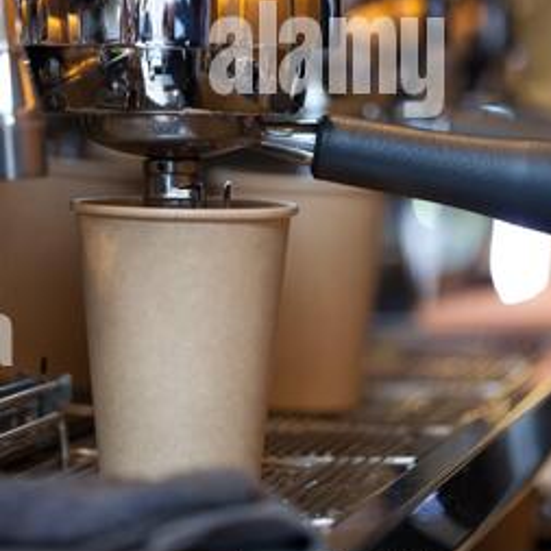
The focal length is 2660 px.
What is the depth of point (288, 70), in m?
1.056
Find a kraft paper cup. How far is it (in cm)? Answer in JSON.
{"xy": [181, 332], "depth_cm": 102.0}
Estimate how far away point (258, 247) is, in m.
1.022
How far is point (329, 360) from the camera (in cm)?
134.6
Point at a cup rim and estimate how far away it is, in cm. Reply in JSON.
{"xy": [184, 212], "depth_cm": 100.8}
